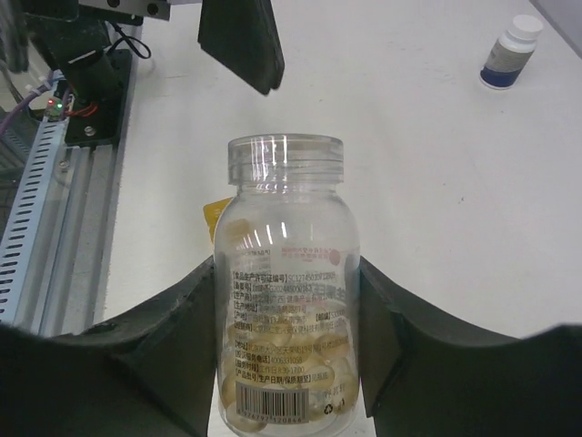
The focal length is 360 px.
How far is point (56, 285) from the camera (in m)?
0.372
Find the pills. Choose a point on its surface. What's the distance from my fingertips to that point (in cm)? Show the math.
Where the fingertips would meet: at (288, 263), depth ~ 14.9 cm
Pills: at (281, 383), depth ~ 10.4 cm
Ahead = object depth - fingertip depth = 10.4 - 14.9 = -4.5 cm
Right of the fingertips ~ -0.2 cm
Down from the fingertips ~ 3.0 cm
Distance = sqrt(ahead**2 + right**2 + down**2) = sqrt((-4.5)**2 + (-0.2)**2 + 3.0**2) = 5.4 cm
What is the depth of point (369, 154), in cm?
45.9
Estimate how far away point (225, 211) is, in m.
0.116
